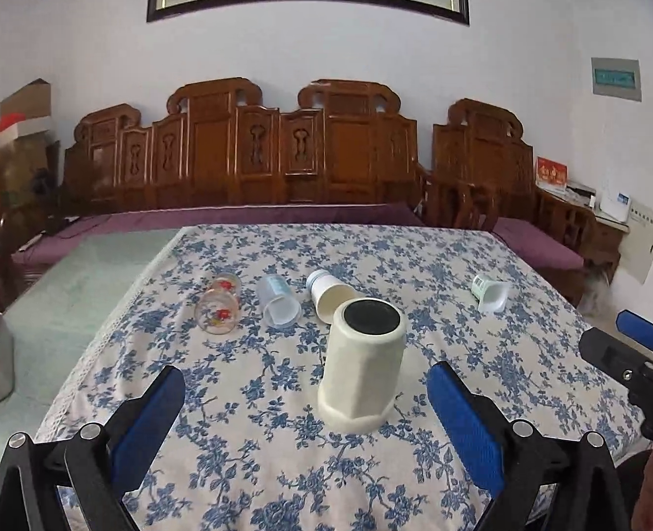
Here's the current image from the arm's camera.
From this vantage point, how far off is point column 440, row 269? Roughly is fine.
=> The depth is 66 centimetres.
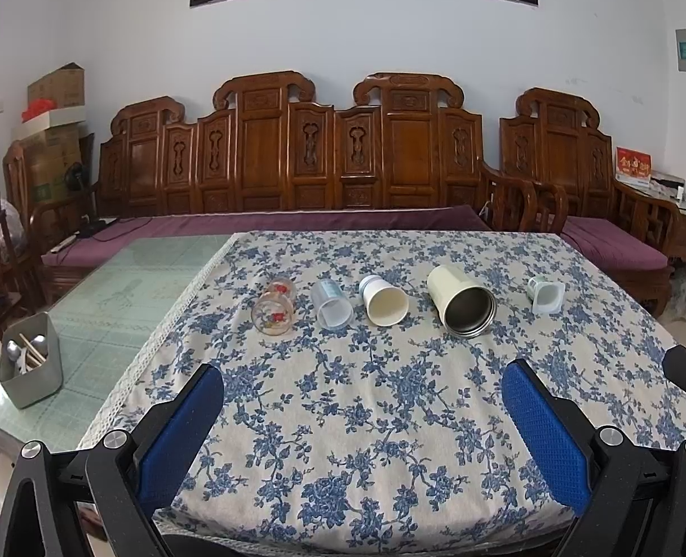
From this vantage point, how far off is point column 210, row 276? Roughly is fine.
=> The depth is 75 centimetres.
